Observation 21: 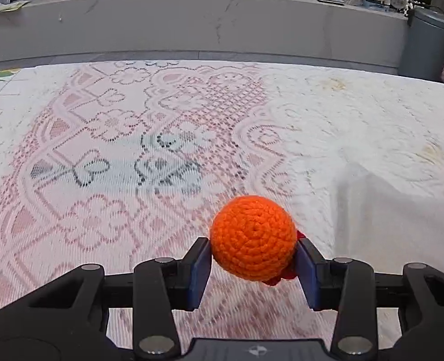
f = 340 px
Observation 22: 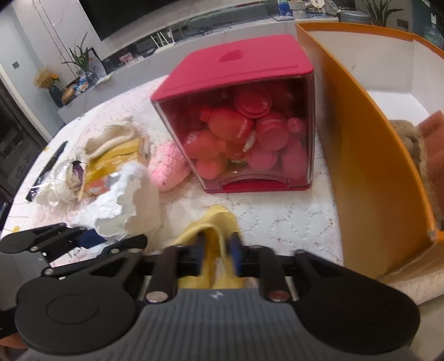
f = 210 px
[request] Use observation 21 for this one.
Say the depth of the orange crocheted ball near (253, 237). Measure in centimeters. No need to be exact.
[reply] ~13 centimeters.
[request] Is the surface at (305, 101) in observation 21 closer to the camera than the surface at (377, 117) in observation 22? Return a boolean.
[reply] False
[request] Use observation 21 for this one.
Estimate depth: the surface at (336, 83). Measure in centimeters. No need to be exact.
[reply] ~47 centimeters.
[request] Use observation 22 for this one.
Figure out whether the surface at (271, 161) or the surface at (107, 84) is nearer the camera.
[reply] The surface at (271, 161).
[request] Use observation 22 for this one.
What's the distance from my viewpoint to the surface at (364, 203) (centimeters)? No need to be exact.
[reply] ~10 centimeters.
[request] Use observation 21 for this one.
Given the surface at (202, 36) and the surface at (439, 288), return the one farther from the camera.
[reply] The surface at (202, 36).
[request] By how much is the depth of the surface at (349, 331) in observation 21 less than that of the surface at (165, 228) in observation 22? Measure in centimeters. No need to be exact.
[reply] 14 centimeters.
